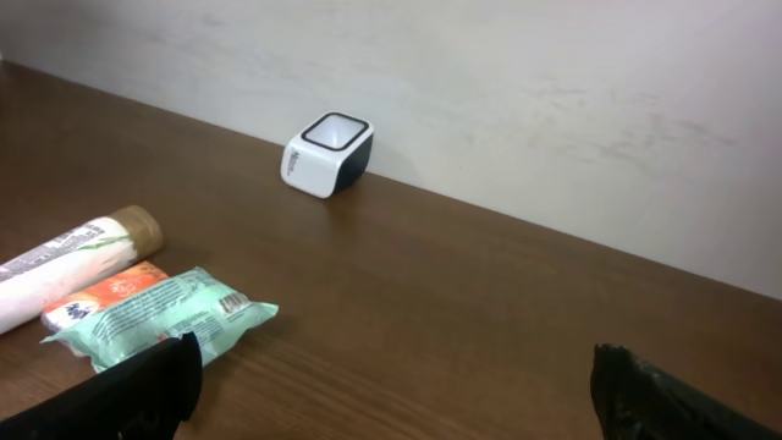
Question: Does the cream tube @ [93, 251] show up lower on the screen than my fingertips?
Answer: no

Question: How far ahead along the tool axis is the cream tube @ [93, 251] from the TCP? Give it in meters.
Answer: approximately 0.192 m

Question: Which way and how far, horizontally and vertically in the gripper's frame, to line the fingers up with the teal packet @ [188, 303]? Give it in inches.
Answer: left: 5.6 in, down: 4.0 in

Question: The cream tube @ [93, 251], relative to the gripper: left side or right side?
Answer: left

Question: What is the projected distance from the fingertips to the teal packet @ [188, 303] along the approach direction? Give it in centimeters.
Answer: approximately 15.8 cm

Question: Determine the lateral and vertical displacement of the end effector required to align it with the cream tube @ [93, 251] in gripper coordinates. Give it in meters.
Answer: left: 0.228 m, down: 0.078 m

